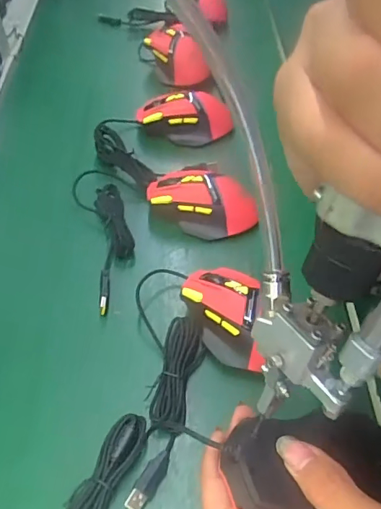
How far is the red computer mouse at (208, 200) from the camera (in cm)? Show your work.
Edge pixels: (148, 184), (257, 224)
Actual size ≈ 12.1 cm
Size in pixels = √((257 − 148)² + (224 − 184)²) = 116 px
Focal length ≈ 470 px
Distance from the camera = focal length × actual size ÷ size in pixels = 470 × 12.1 ÷ 116 = 49.0 cm
